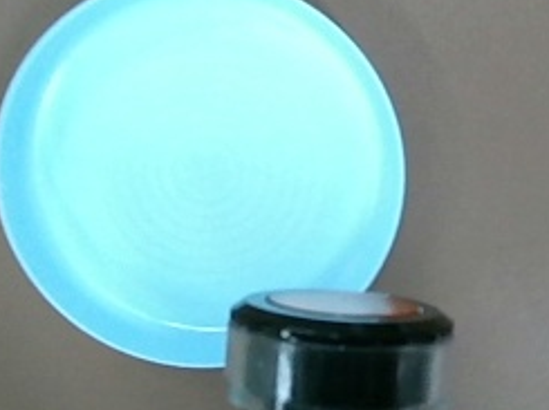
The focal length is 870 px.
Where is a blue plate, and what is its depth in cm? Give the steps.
Pixel: (200, 144)
Endpoints: (16, 255), (370, 67)
Span in the image = √((370 − 16)² + (255 − 67)²) = 401 px
Actual span ≈ 18.5 cm
Distance from the camera = focal length × actual span ÷ span in the image = 870 × 18.5 ÷ 401 = 40.1 cm
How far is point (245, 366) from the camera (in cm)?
12.9
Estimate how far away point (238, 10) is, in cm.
39.8
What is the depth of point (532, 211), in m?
0.44
